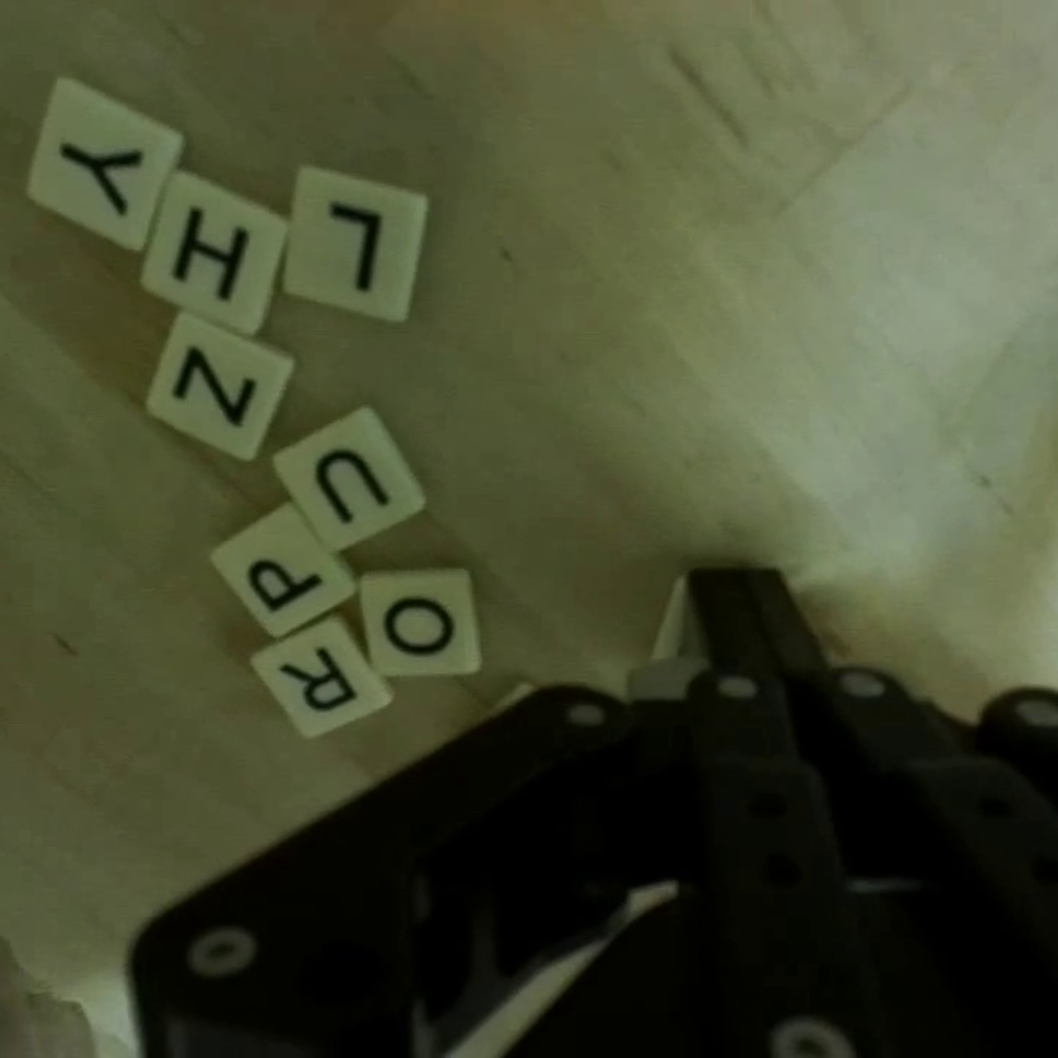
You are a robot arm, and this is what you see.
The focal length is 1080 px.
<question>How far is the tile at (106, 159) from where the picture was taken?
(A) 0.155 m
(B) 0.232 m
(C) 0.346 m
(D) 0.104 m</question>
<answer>A</answer>
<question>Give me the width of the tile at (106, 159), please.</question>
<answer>0.019 m.</answer>
